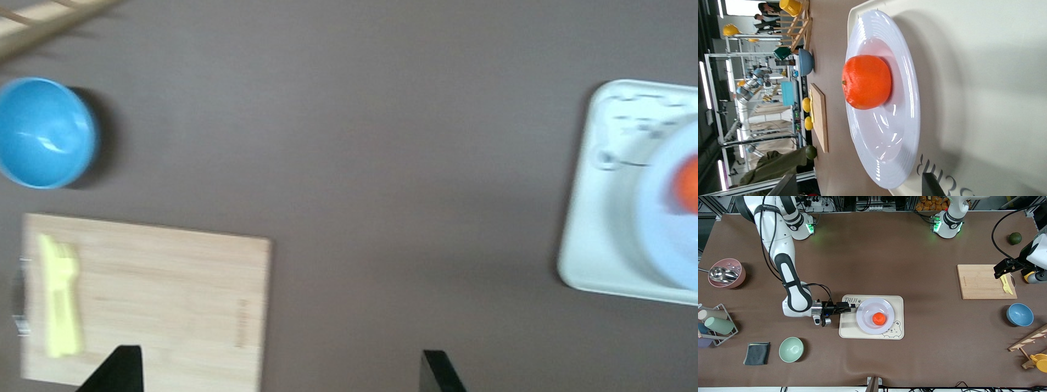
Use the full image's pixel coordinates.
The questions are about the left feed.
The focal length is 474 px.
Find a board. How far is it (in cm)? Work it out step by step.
Location: (163, 307)
Endpoints: (23, 297), (265, 324)
Apparent span = √((265 − 23)² + (324 − 297)²) = 244 px
Physical span ≈ 33.9 cm
Distance from the camera = focal length × physical span ÷ apparent span = 474 × 33.9 ÷ 244 = 65.9 cm
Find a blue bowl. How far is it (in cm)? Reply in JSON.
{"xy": [39, 131], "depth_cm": 60.9}
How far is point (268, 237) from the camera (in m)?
0.63
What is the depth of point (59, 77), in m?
0.62
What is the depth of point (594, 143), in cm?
58.5
